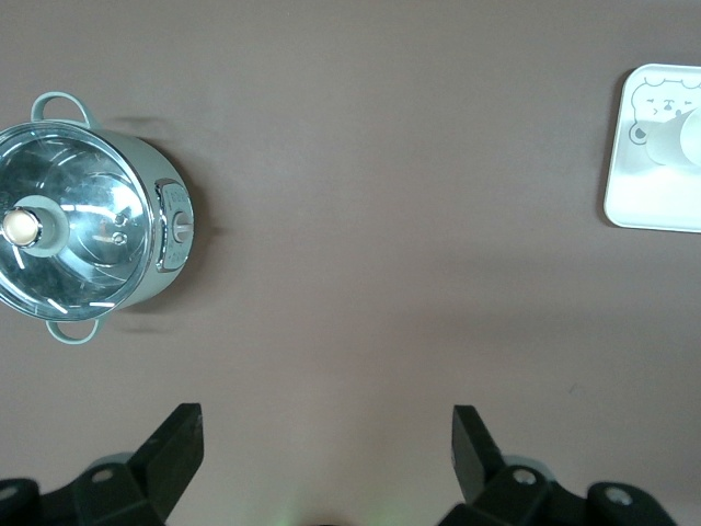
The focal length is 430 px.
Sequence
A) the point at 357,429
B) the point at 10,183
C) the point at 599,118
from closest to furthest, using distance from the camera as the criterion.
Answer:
1. the point at 10,183
2. the point at 599,118
3. the point at 357,429

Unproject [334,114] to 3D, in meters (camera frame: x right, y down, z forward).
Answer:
(-0.028, -0.218, 0.604)

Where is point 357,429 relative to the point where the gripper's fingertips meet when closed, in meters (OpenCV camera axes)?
(0.016, 0.195, 0.512)

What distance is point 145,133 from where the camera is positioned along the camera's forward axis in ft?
2.025

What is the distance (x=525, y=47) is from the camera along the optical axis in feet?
1.909

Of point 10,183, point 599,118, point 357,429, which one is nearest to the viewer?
point 10,183

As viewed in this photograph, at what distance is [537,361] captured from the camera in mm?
649

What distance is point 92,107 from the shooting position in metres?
0.614

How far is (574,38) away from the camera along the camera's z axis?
578 mm

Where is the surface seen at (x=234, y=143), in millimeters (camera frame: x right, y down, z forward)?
(-173, -181, 615)

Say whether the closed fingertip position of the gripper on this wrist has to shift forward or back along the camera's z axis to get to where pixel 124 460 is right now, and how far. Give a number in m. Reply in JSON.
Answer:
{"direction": "back", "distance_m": 0.047}

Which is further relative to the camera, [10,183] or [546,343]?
[546,343]

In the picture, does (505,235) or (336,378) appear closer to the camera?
(505,235)

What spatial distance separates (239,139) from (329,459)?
51.8 cm

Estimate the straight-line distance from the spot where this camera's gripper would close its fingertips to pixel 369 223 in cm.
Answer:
48.0

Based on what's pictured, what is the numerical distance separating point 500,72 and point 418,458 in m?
0.594

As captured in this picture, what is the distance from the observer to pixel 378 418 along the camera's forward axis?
673 mm

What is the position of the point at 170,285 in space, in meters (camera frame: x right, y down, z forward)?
(-0.282, 0.027, 0.651)

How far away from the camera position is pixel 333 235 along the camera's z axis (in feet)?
2.069

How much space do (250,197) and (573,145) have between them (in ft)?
1.546

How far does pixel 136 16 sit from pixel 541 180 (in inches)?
24.42

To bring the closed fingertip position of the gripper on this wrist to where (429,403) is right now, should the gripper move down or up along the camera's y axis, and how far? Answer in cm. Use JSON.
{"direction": "down", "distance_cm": 15.2}

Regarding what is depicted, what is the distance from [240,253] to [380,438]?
366 millimetres

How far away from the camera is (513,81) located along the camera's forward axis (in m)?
0.589

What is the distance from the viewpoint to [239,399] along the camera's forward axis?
67.6cm

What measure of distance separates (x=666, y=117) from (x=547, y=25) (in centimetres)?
21.0
